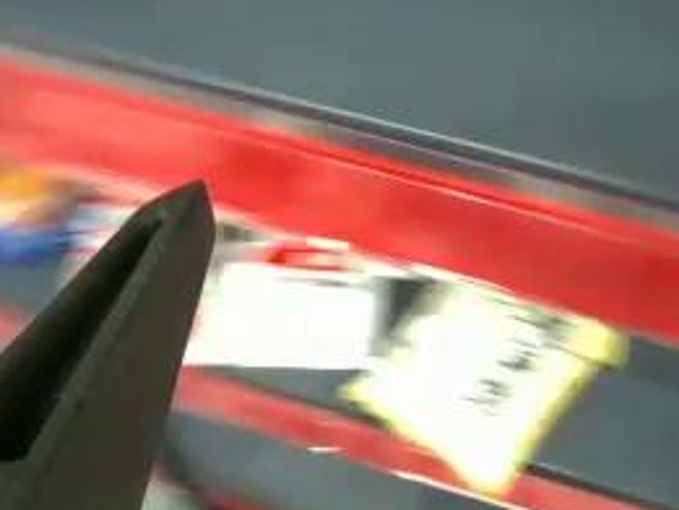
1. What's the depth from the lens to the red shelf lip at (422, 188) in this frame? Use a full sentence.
Seen from the camera, the red shelf lip at (422, 188) lies at a depth of 0.259 meters.
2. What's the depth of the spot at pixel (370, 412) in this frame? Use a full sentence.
Seen from the camera, the spot at pixel (370, 412) lies at a depth of 0.640 meters.
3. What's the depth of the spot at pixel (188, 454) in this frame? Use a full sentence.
Seen from the camera, the spot at pixel (188, 454) lies at a depth of 1.101 meters.
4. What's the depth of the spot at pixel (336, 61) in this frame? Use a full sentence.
Seen from the camera, the spot at pixel (336, 61) lies at a depth of 0.275 meters.
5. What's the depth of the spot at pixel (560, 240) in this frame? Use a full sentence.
Seen from the camera, the spot at pixel (560, 240) lies at a depth of 0.248 meters.
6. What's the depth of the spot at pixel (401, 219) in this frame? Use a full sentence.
Seen from the camera, the spot at pixel (401, 219) lies at a depth of 0.269 meters.
